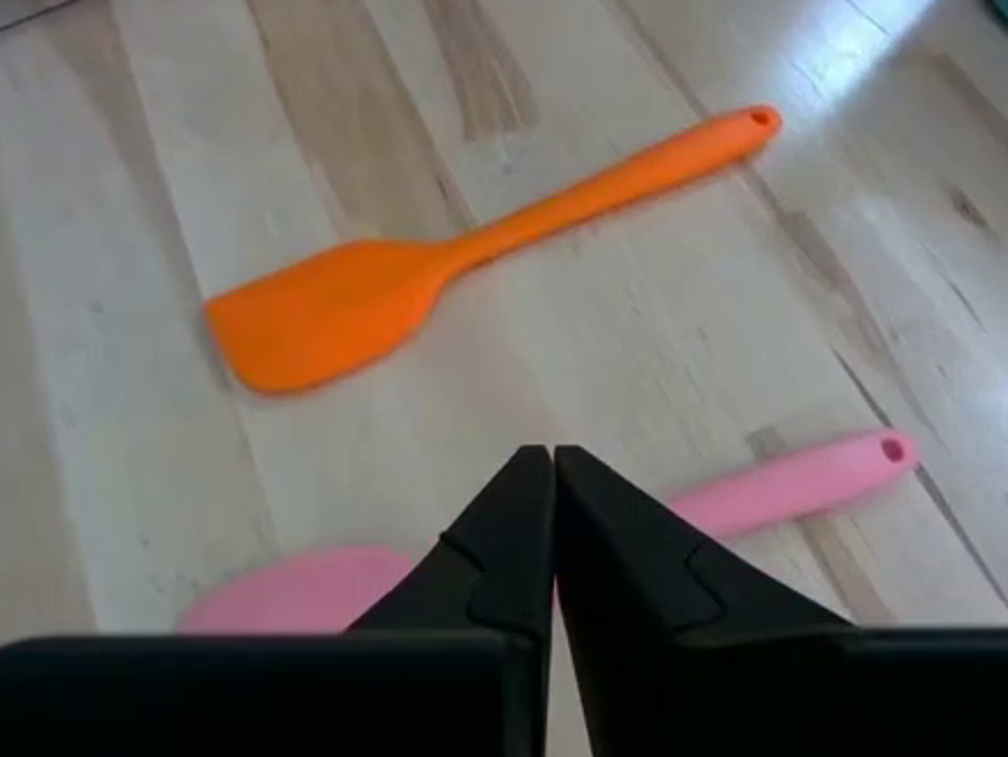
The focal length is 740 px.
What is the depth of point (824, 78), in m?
0.289
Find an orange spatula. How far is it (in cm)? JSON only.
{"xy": [315, 318], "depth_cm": 21.5}
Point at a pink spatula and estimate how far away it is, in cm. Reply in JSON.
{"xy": [306, 593], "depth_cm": 18.3}
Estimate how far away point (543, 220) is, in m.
0.238
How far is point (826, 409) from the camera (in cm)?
22.4
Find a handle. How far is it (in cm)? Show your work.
Position in the image: (817, 477)
Endpoints: (786, 456), (805, 514)
Size in pixels = sqrt((805 - 786)**2 + (514 - 456)**2) = 61 px
True size ~ 1.7 cm
Distance from the camera = focal length * true size / size in pixels = 740 * 1.7 / 61 = 20.6 cm
